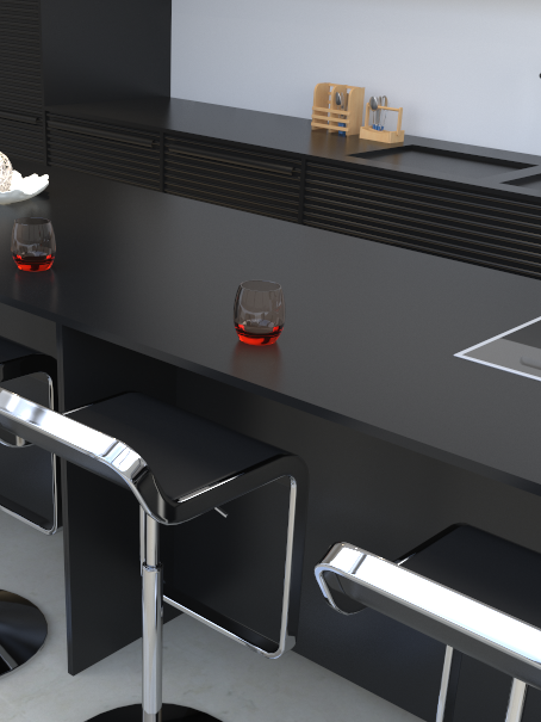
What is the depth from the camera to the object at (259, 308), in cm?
195.7
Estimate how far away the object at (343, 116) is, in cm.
447.1
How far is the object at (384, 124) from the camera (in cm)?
437.6
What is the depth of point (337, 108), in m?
4.466
